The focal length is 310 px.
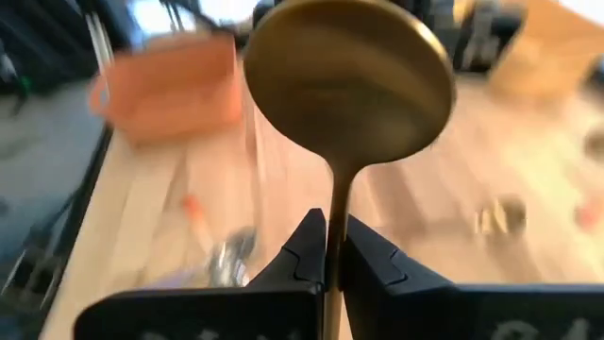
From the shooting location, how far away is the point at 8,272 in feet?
0.922

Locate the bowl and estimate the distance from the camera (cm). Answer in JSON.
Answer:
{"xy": [179, 90], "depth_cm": 52.5}

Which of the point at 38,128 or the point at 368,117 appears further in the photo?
the point at 38,128

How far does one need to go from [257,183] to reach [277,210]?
5.0cm

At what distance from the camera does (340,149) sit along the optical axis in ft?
0.264

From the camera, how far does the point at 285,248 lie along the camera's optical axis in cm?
7.4

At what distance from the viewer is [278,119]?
0.259 ft

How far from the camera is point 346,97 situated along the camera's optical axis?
74 millimetres

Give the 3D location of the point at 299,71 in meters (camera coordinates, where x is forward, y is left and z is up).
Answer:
(0.073, 0.002, 0.024)

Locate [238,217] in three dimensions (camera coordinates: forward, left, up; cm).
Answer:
(35.8, 8.1, -5.5)

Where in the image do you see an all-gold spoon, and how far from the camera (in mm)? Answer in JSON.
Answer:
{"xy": [348, 84], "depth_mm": 73}

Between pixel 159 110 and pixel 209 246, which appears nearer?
pixel 209 246

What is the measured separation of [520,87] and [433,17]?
0.313 m

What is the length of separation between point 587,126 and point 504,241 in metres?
0.220

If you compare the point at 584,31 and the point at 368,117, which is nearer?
the point at 368,117

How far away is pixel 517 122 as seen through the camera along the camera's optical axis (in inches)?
15.92

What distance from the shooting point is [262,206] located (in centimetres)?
36.4

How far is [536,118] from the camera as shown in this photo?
40.5cm

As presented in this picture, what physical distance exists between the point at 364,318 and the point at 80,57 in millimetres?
710
